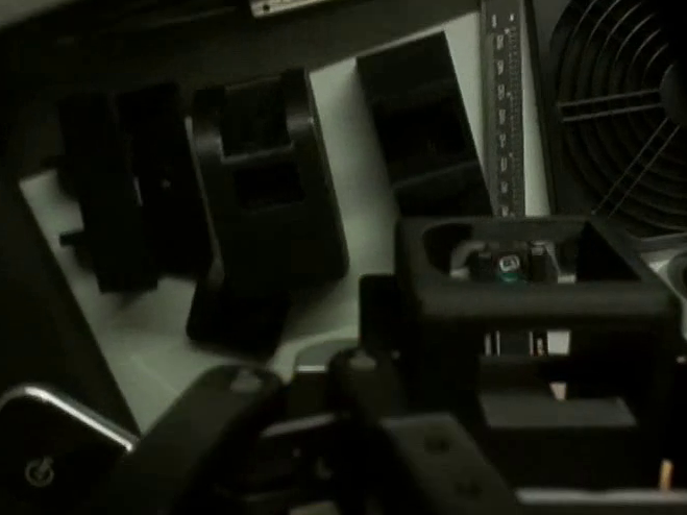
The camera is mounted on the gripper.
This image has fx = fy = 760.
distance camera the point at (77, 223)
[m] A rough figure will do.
0.33

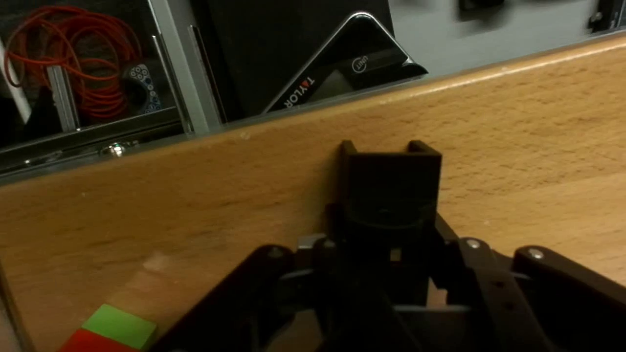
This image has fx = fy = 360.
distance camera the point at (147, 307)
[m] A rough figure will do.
0.19

